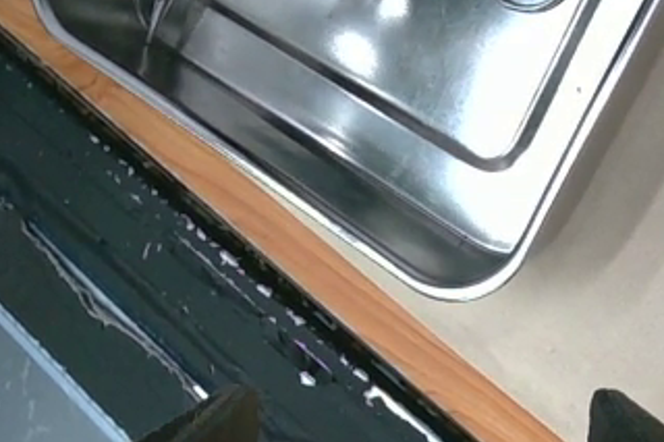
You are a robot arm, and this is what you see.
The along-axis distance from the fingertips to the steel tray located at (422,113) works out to sixteen centimetres.
